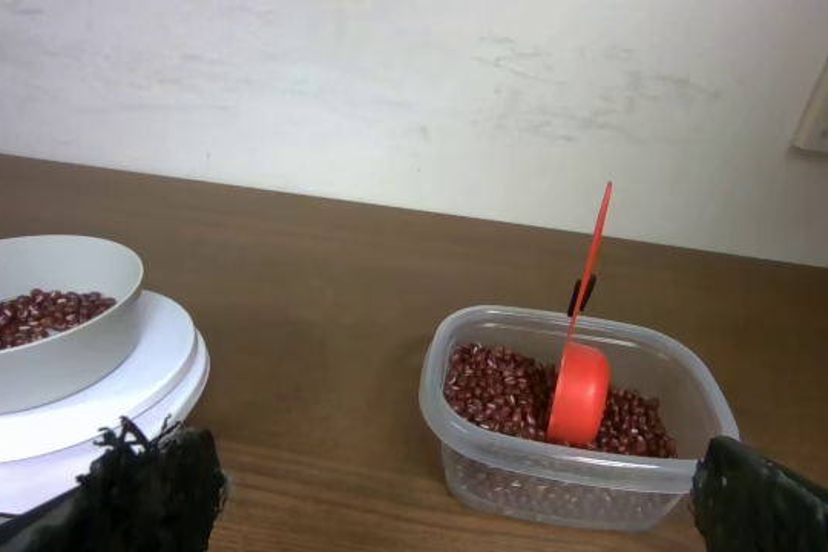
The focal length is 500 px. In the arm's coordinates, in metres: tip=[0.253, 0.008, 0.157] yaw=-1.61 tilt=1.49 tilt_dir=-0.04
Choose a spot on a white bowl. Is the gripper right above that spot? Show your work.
White bowl: at (37, 373)
Going straight down, the gripper lands: below the picture
Gap right in the picture ≈ -0.194 m
Gap up in the picture ≈ 0.112 m
Picture right, in the arm's axes = (cos(yaw), sin(yaw)) = (cos(-1.61), sin(-1.61)) = (-0.039, -0.999)
Picture up, in the arm's axes = (-sin(yaw), cos(yaw)) = (0.999, -0.039)
Move = gap right × picture right + gap up × picture up = -0.194 × (-0.039, -0.999) + 0.112 × (0.999, -0.039) = (0.119, 0.189) m
Goal = tip + move = (0.253, 0.008) + (0.119, 0.189) = (0.372, 0.197) m
Distance to move = √(0.119² + 0.189²) = 0.223 m
Lined up (within 0.02 m)? 0.223 ≥ 0.02, so no
